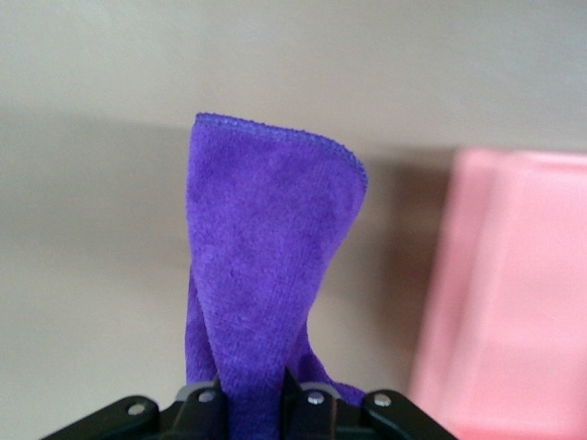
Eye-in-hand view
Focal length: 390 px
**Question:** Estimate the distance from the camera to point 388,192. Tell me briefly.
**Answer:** Around 346 millimeters.

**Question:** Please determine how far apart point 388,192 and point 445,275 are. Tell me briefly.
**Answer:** Around 91 millimeters, point to point.

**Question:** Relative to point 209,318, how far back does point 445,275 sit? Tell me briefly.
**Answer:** Approximately 226 millimeters.

